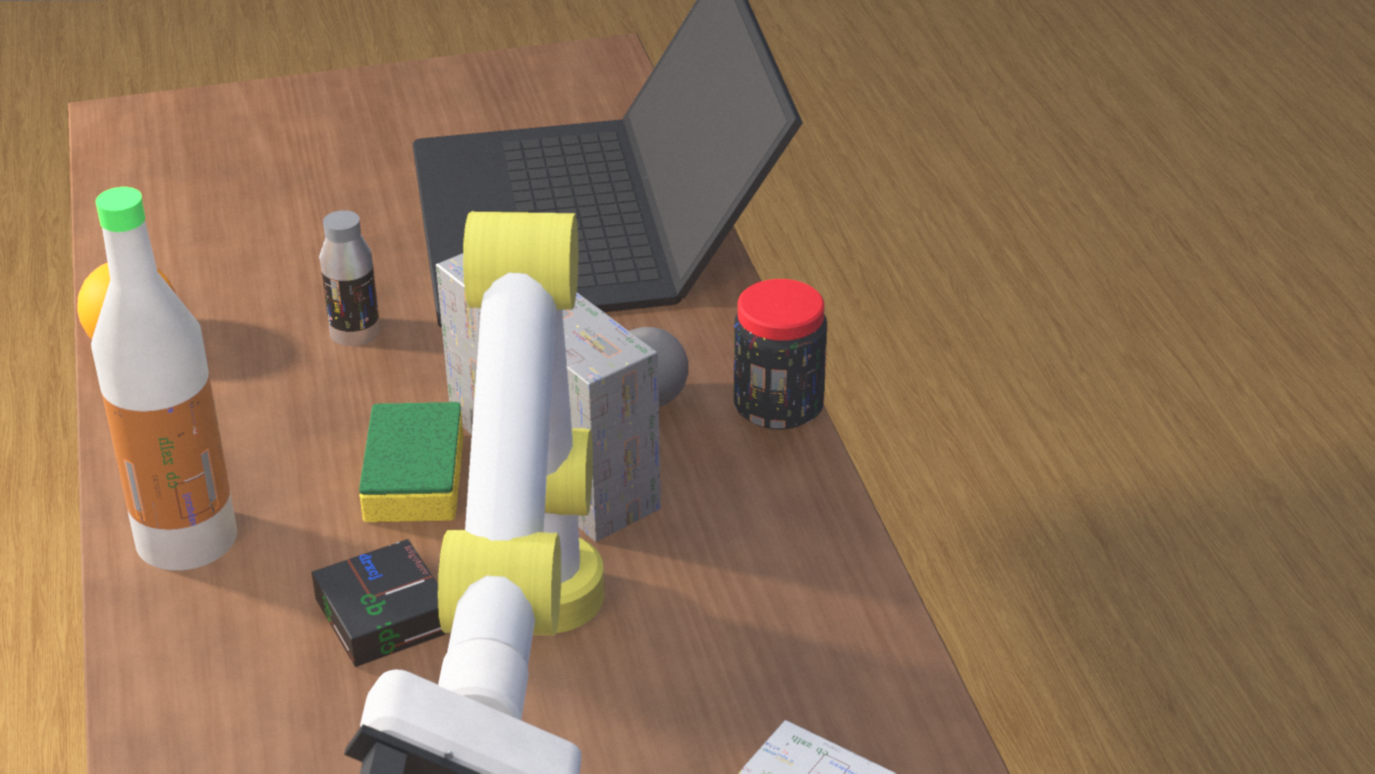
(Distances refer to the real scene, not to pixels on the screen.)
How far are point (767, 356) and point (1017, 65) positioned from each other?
2.539m

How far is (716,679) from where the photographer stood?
1.451 m

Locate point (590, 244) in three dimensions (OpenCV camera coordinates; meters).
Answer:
(-0.087, -0.129, 1.874)

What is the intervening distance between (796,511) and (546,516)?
239mm

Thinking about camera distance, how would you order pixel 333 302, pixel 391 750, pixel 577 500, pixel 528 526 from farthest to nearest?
1. pixel 333 302
2. pixel 577 500
3. pixel 528 526
4. pixel 391 750

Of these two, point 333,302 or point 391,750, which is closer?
point 391,750

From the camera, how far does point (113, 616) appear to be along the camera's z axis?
4.940 ft

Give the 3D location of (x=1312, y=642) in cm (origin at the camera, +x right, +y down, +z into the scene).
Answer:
(82.7, 33.9, 274.2)

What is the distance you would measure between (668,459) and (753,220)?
1.971 metres

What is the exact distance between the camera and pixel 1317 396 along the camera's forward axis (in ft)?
10.405

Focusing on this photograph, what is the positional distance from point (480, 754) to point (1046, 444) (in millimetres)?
2093

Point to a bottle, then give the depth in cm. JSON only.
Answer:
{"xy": [349, 281], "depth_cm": 173.3}

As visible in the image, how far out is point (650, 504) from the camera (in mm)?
1586

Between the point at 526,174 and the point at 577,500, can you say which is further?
the point at 526,174

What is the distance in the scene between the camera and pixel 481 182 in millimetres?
1963

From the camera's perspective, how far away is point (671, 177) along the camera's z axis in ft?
6.252

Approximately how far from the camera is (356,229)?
5.636 feet

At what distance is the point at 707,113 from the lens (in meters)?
1.883
